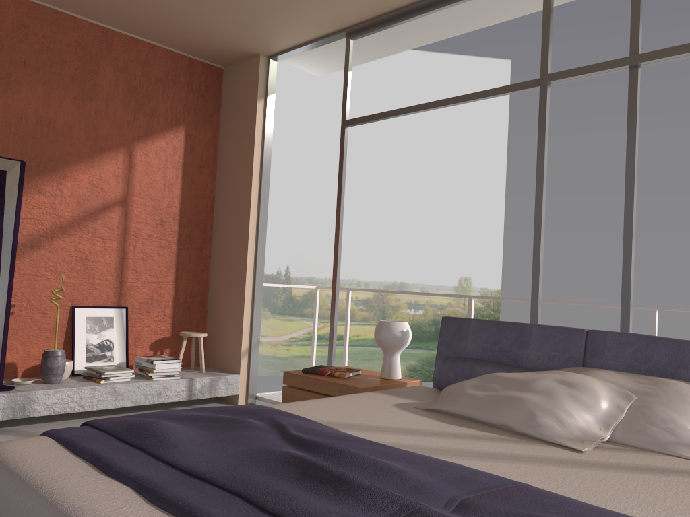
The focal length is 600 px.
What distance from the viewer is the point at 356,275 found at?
22471 mm

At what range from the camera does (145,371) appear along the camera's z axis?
480 cm

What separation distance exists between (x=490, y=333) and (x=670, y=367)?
889 mm

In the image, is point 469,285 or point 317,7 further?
point 469,285

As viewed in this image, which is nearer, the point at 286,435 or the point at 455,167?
the point at 286,435

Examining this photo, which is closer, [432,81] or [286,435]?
[286,435]

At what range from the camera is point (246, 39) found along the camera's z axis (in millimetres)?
5102

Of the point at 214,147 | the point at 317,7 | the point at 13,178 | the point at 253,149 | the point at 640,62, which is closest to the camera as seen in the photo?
the point at 640,62

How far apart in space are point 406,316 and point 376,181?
524 centimetres

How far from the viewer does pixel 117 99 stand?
505 centimetres

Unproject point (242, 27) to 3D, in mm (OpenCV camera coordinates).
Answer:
(-833, -1883, 4876)

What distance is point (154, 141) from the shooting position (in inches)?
208

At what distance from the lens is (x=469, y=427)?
237 centimetres

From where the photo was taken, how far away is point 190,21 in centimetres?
480

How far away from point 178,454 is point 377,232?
69.1 ft

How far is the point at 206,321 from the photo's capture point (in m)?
5.69

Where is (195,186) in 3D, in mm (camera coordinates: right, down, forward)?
(-1397, -672, 5594)

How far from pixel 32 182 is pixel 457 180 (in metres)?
19.8

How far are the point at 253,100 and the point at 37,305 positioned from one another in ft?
8.21

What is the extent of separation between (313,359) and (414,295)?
17.1 metres

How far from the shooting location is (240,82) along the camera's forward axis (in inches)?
220

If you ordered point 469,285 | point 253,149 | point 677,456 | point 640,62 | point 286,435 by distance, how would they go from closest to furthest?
point 286,435 → point 677,456 → point 640,62 → point 253,149 → point 469,285

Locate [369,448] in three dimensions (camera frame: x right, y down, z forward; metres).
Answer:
(0.08, 0.60, 1.87)
